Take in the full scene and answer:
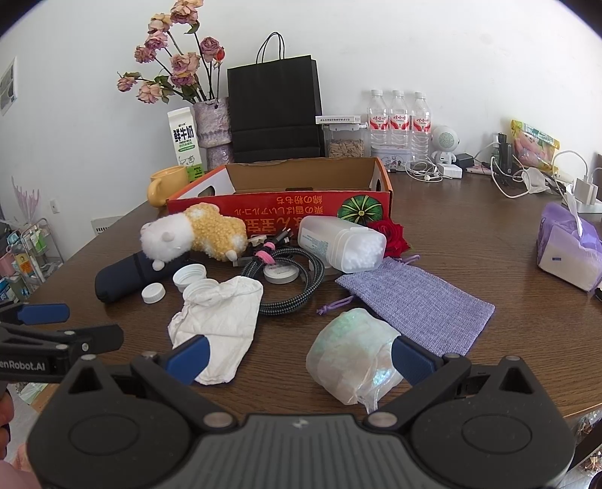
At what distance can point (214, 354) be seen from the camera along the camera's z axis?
0.709 ft

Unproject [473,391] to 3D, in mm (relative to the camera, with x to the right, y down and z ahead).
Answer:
(58, 41, 76)

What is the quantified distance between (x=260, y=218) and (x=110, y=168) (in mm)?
1067

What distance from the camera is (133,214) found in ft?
1.958

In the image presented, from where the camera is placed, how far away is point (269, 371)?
0.213 metres

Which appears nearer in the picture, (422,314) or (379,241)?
(422,314)

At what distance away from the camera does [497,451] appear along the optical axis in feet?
0.122

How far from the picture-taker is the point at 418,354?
101mm

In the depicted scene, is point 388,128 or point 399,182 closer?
point 399,182

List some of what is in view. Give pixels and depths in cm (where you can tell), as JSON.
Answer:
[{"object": "purple cloth bag", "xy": [414, 301], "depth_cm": 25.0}, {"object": "braided cable", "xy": [294, 286]}, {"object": "dark blue pouch", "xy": [120, 278], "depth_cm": 30.3}, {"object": "open red cardboard box", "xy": [263, 211], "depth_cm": 37.1}, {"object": "crumpled translucent bag", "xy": [354, 354], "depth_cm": 15.8}, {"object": "tissue pack", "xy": [568, 248]}]

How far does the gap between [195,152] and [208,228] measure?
54.9 cm

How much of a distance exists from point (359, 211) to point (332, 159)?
23.4 centimetres

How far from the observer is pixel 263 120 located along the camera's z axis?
0.694 metres

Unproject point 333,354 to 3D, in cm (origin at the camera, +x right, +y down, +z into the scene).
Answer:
(1.9, 5.1, 16.4)

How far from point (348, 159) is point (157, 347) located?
47.4 centimetres

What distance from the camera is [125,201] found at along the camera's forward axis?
1.059 metres

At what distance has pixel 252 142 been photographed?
737 mm

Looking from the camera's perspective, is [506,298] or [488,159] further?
[488,159]
